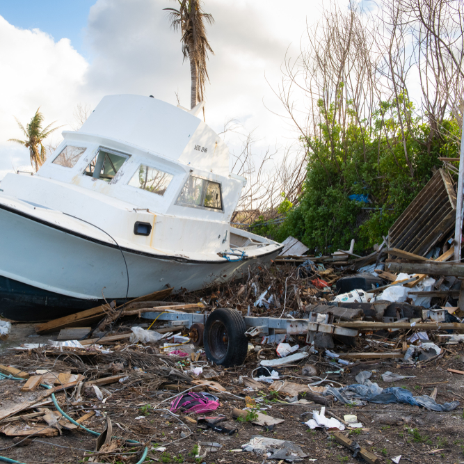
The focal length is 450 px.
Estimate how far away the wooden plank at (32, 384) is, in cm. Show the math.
Endpoints: (20, 390), (42, 376)
Real span: about 22.8 cm
Span in pixels = sqrt((42 - 20)^2 + (390 - 376)^2) = 26 px
Distance = focal length * real span / span in pixels = 450 * 22.8 / 26 = 394.6 cm
